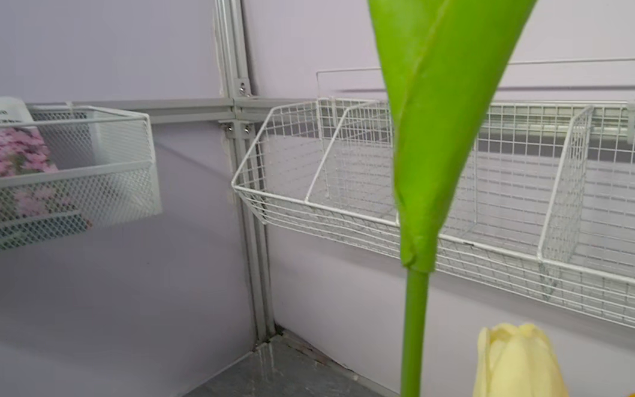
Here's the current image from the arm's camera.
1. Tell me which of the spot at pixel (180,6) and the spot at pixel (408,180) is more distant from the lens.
the spot at pixel (180,6)
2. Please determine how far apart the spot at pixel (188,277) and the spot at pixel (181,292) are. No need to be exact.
2 cm
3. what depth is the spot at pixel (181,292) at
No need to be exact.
66 cm
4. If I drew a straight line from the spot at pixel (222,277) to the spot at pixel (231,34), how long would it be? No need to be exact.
36 cm
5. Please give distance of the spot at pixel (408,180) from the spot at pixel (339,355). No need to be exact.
64 cm
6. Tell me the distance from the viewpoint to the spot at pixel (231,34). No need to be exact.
67 cm
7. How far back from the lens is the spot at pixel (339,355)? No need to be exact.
66 cm
